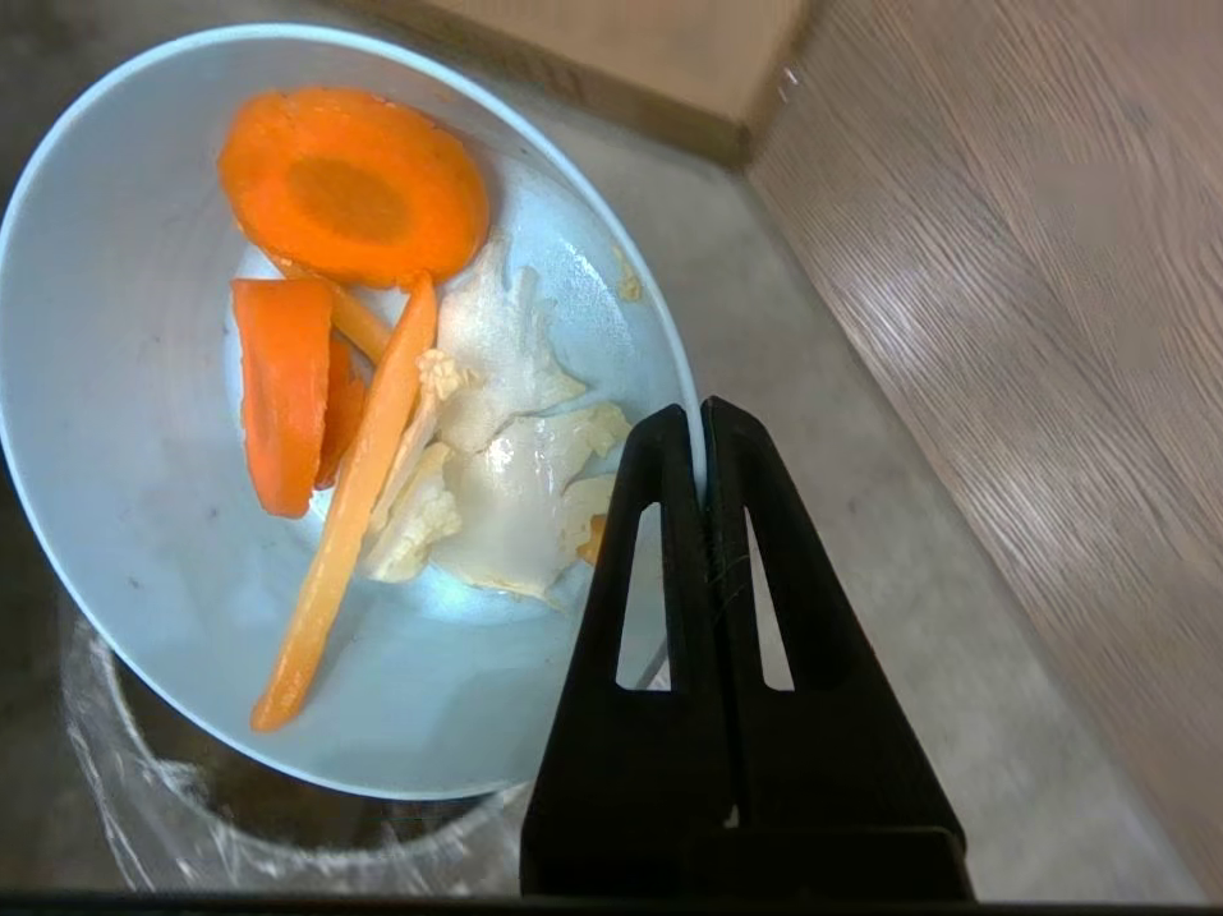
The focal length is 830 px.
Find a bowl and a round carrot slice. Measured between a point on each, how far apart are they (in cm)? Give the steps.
Bowl: at (123, 251), depth ~ 13.8 cm
Round carrot slice: at (350, 180), depth ~ 13.1 cm
Difference across the image ~ 4.2 cm
Depth difference = 13.8 - 13.1 = 0.7 cm
Straight-line distance = sqrt(difference across the image**2 + depth difference**2) = sqrt(4.2**2 + 0.7**2) = 4.3 cm
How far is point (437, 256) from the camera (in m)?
0.14
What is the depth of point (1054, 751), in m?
0.57
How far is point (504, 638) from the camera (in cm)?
16.5
